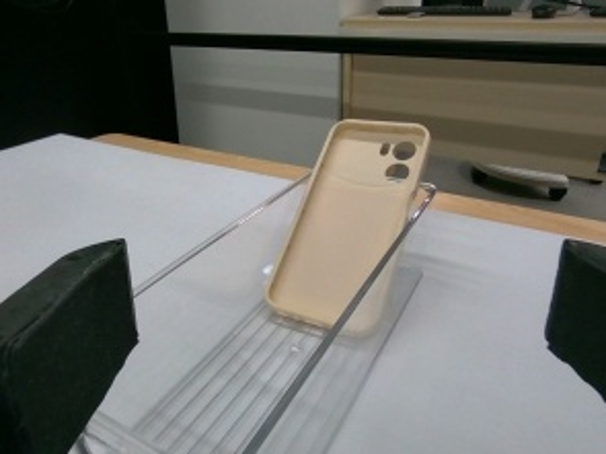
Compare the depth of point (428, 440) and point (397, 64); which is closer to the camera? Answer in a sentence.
Point (428, 440) is closer.
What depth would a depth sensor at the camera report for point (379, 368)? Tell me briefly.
Approximately 26.1 cm.
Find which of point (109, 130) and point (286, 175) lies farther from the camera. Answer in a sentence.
Point (109, 130) is deeper.
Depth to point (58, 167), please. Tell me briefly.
59.0 cm.
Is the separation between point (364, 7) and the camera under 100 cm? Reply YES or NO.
NO
